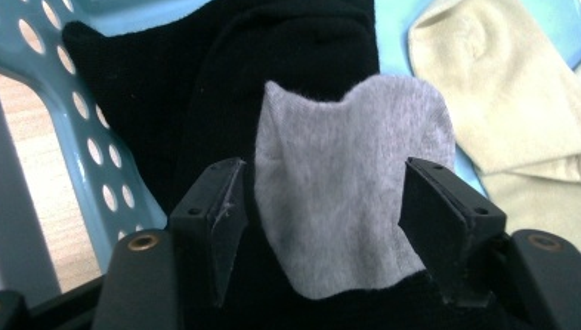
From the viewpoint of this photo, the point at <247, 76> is 12.9 centimetres away.
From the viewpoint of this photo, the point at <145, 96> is 10.7 centimetres away.
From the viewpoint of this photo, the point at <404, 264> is 11.5 centimetres away.
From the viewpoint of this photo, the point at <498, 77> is 17.0 centimetres away.
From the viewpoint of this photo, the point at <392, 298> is 13.0 centimetres away.
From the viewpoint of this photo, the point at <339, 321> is 12.9 centimetres away.
